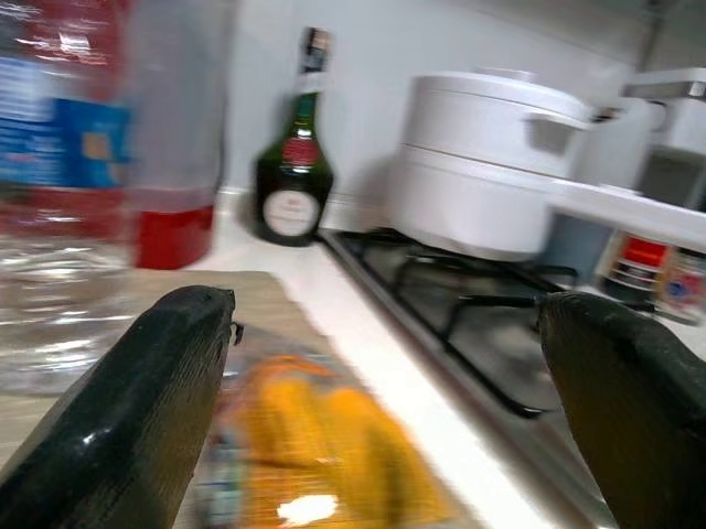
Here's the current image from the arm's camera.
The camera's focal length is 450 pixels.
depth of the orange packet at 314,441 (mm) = 148
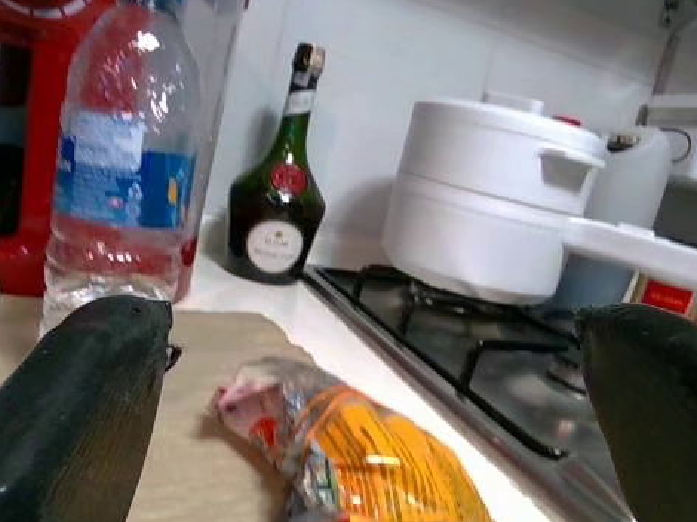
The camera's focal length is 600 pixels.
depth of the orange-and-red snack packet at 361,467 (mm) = 232
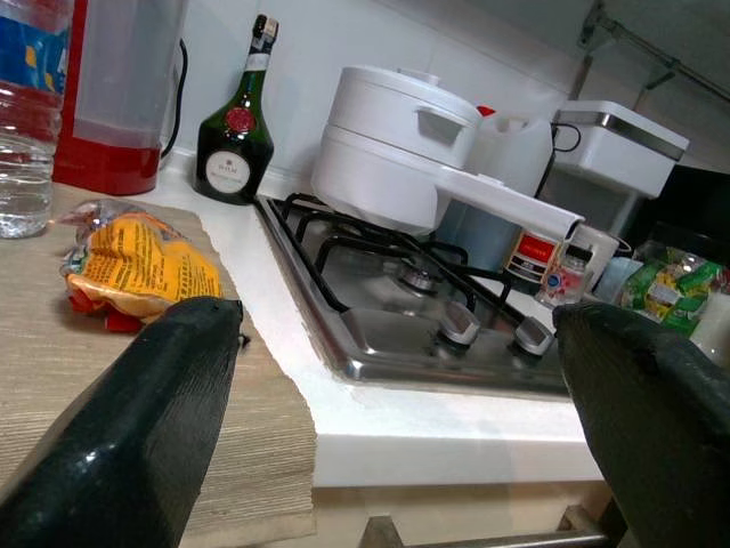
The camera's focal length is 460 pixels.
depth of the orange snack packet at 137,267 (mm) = 239
